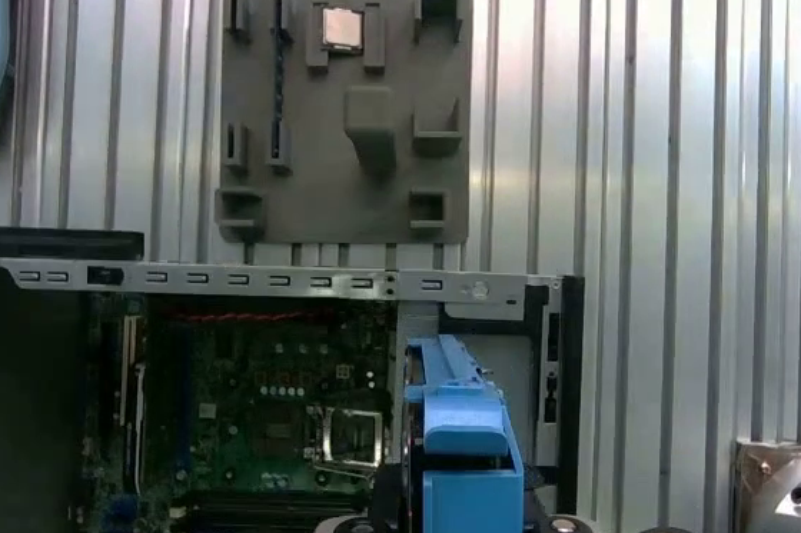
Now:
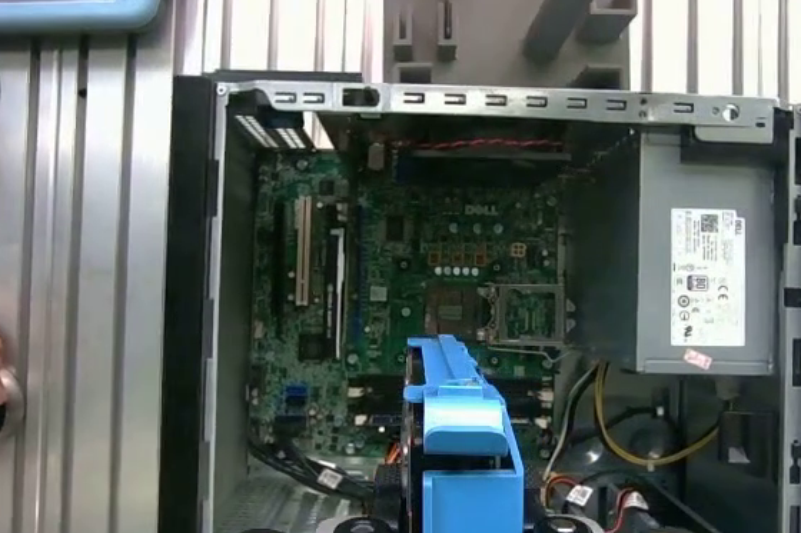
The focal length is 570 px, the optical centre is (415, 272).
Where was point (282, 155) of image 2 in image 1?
hidden
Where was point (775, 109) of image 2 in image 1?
[527, 286]
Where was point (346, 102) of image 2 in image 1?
[91, 279]
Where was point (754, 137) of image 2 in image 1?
[504, 315]
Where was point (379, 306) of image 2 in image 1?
[208, 423]
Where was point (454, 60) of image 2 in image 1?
[289, 175]
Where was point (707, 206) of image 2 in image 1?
hidden
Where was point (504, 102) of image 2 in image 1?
[245, 281]
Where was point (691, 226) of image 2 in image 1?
hidden
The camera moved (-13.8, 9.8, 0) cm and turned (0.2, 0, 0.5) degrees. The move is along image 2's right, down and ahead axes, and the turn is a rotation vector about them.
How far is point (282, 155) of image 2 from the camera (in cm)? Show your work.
In image 1: hidden, so can't triangulate
Estimated depth ≈ 45.7 cm
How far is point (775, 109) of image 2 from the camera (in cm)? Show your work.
In image 1: (527, 286)
Lens distortion: small
With the camera's turn undone = (527, 286) rotated by (-0.2, 0, -0.5) degrees = (527, 287)
Disparity in x = 527 - 775 = -248 px
Pixels from centre = 527 - 415 = 112 px
Depth = (focal length * move right - pixels from centre * move ahead) / disparity = (570 * (-13.8) - 112 * 0) / (-248) = (-7866 - 0) / (-248) = -7866 / (-248) = 31.7 cm
